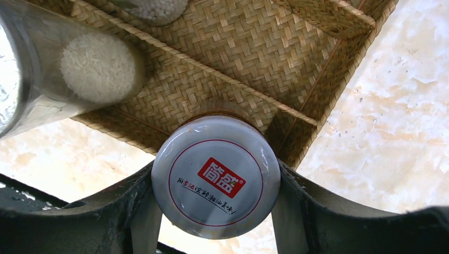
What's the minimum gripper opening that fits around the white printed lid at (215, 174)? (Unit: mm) 60
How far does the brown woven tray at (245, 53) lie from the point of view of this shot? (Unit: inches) 9.0
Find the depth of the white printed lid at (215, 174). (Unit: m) 0.105
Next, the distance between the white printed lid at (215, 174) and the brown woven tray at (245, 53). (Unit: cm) 15.8
